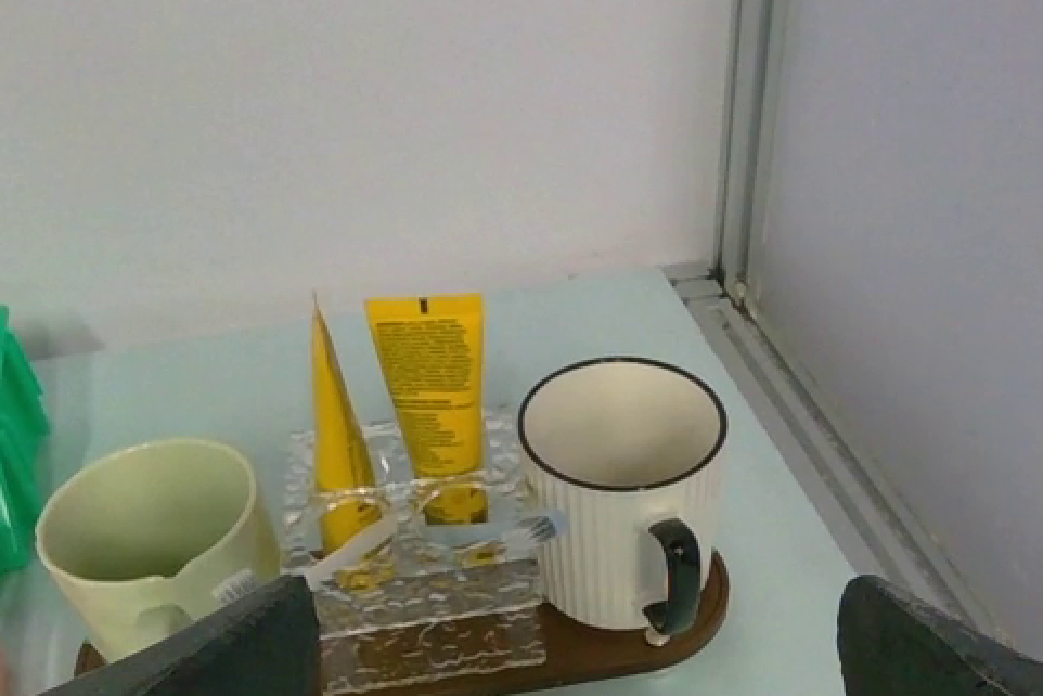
What's the physical length of the white mug at (623,419)? (in inches) Return JSON.
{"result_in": 4.8}
Teleop here, how wide is the white mug at (623,419) so I can set the jaws? (in inches) Return JSON.
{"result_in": 3.1}
What distance is the tray at (597,655) from the camera at? (in inches) Return JSON.
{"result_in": 16.9}
The white mug at (623,419) is how far from the camera? (in inches) Return JSON.
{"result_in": 17.1}
Please report the distance between the lens and the cream mug at (157,536). (in inches) Return JSON.
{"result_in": 16.4}
